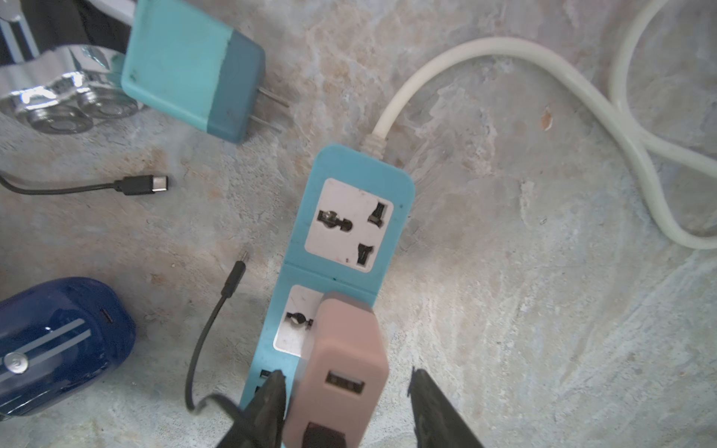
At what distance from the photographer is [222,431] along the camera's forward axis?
168 millimetres

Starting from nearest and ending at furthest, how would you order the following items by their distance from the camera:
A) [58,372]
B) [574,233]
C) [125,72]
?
[125,72]
[58,372]
[574,233]

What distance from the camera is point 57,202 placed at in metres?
0.138

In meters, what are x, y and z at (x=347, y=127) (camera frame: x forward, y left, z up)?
(0.140, 0.000, 0.057)

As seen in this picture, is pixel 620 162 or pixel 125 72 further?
pixel 620 162

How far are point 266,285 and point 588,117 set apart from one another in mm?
212

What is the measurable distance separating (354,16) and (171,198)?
0.135m

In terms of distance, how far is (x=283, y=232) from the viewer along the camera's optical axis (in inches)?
5.82

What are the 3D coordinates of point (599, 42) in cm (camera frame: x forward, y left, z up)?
(14.0, -14.0, 10.2)

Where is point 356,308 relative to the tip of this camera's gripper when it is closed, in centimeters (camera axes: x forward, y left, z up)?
(1.6, -0.3, 2.1)

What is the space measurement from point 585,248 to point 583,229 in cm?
1.2

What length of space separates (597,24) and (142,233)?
276 millimetres

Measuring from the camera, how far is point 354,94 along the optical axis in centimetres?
13.7

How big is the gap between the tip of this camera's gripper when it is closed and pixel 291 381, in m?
0.051

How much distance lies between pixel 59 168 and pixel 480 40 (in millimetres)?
236

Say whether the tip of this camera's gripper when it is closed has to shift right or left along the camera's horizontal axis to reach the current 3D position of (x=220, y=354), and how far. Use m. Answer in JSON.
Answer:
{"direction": "left", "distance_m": 0.081}

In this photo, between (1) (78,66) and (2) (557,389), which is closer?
(1) (78,66)

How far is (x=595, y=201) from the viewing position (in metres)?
0.156

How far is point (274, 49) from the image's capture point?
5.19 inches

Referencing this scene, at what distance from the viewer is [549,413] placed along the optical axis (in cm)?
18.1

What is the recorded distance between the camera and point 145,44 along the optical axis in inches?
3.82

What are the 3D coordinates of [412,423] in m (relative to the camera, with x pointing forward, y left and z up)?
(0.176, -0.045, -0.121)

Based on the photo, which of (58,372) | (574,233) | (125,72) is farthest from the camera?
(574,233)

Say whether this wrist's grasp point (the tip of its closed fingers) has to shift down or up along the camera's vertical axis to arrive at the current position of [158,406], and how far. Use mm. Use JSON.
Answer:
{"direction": "down", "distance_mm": 51}

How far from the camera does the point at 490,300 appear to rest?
0.163 m

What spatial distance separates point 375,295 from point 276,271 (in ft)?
0.208
